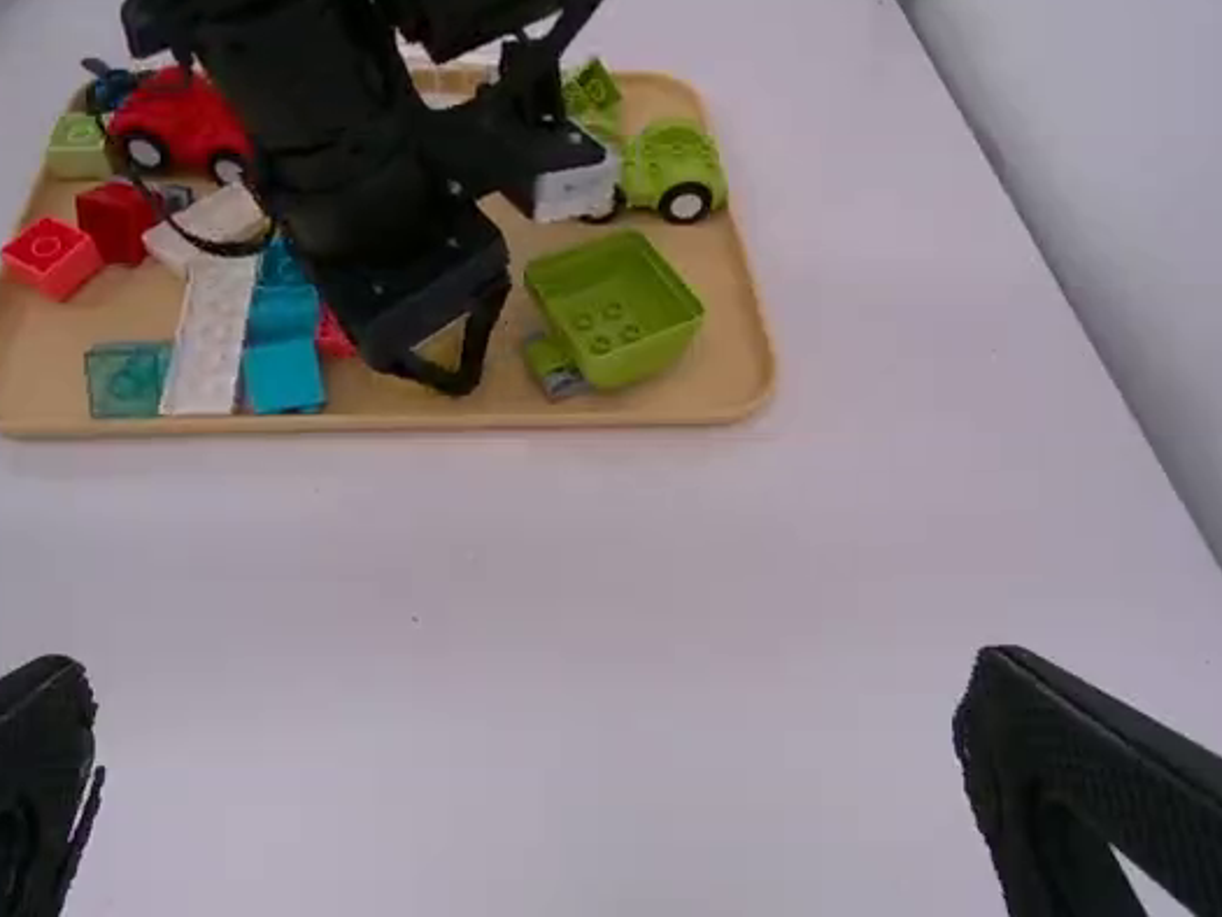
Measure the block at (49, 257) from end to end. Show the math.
Physical size ≈ 4.0 cm
Edge pixels: (26, 230), (78, 289)
Apparent size = √((78 - 26)² + (289 - 230)²) = 79 px
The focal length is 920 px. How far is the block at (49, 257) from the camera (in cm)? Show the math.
Distance from the camera = focal length × physical size / apparent size = 920 × 4.0 / 79 = 46.6 cm
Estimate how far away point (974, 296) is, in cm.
49.1
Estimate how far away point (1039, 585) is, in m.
0.386
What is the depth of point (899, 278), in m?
0.497
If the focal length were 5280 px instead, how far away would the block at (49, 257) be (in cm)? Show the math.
Distance from the camera = focal length × physical size / apparent size = 5280 × 4.0 / 79 = 267.3 cm
